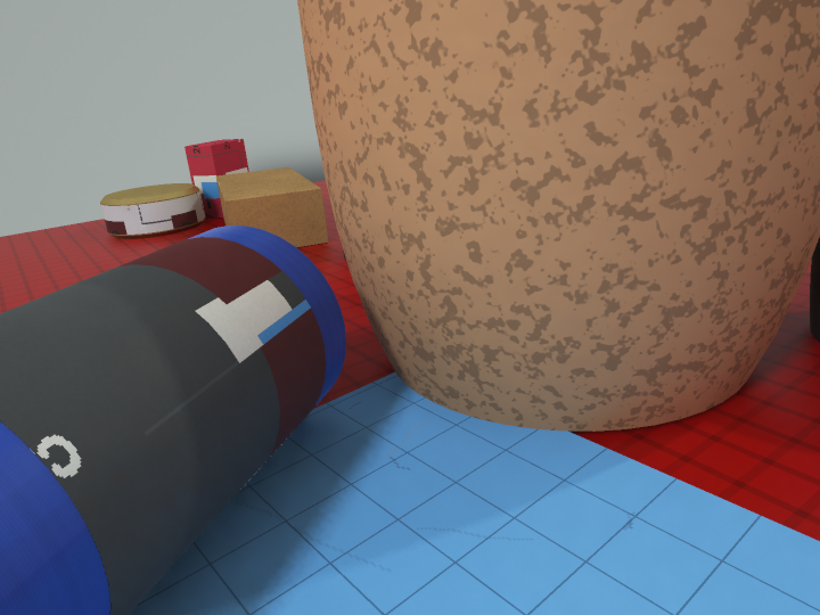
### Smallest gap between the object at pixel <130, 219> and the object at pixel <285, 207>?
17 millimeters.

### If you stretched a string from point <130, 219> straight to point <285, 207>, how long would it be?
168 millimeters.

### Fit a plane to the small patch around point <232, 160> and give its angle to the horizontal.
90 deg.

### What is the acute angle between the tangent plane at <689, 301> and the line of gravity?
10 deg.

